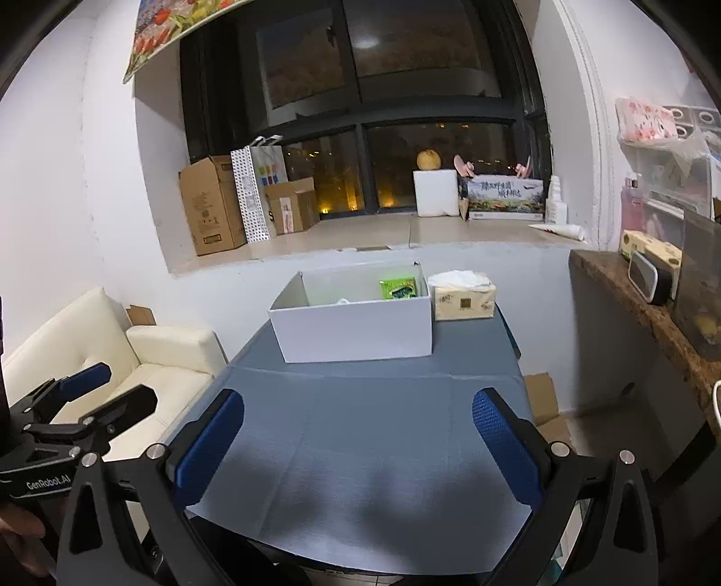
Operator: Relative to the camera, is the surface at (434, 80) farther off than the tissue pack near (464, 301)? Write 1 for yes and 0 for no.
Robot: 1
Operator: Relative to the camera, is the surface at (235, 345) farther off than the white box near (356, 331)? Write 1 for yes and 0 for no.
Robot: 1
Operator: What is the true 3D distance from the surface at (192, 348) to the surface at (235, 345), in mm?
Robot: about 175 mm
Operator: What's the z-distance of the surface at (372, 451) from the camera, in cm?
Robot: about 33.4 cm
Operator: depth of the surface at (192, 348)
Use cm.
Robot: about 93.6 cm
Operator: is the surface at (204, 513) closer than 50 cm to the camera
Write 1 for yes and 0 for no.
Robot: 1
